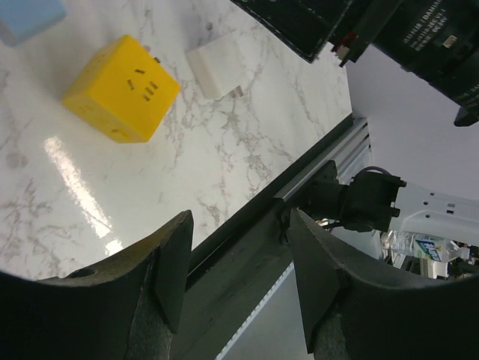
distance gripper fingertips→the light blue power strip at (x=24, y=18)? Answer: The light blue power strip at (x=24, y=18) sits 20 centimeters from the gripper's fingertips.
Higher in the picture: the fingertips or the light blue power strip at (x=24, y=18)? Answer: In the picture, the light blue power strip at (x=24, y=18) appears higher than the fingertips.
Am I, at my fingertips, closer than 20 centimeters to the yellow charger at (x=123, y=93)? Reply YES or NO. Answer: YES
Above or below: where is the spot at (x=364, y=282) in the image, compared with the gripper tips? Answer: The spot at (x=364, y=282) appears below the gripper tips in the image.
